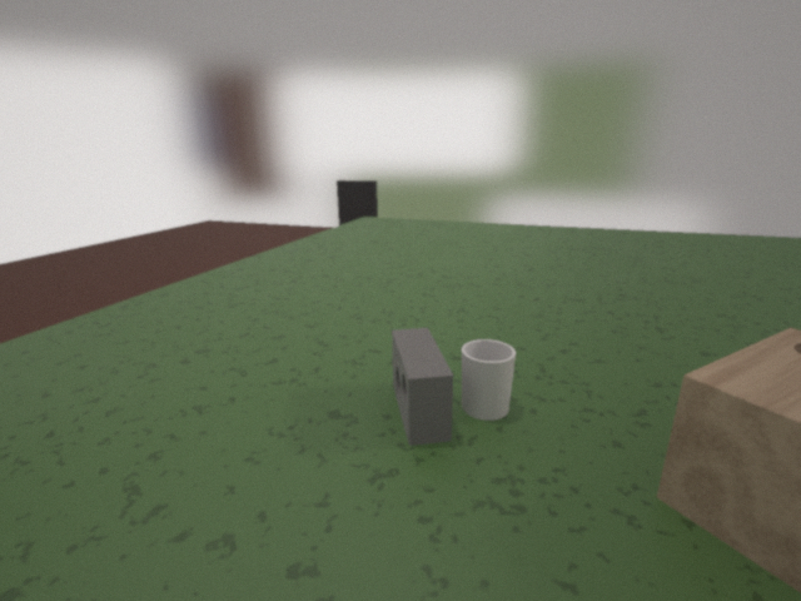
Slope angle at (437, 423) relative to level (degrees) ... 90°
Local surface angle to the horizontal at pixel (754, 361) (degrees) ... 0°
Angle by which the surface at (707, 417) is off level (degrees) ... 90°
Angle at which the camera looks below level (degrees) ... 19°
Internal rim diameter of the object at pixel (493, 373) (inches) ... 1.3 inches
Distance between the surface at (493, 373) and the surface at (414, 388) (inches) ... 2.2 inches
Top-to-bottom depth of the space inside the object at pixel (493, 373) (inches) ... 1.4 inches
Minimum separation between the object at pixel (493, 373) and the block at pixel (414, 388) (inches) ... 0.6 inches
